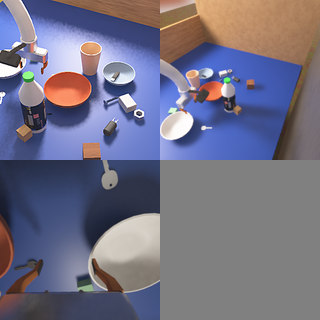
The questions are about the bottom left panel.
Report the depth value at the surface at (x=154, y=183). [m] 0.164 m, roughly.
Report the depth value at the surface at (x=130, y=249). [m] 0.211 m, roughly.
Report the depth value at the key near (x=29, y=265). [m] 0.203 m, roughly.
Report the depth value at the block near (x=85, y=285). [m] 0.228 m, roughly.
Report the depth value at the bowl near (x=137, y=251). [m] 0.216 m, roughly.
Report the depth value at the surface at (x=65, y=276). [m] 0.232 m, roughly.
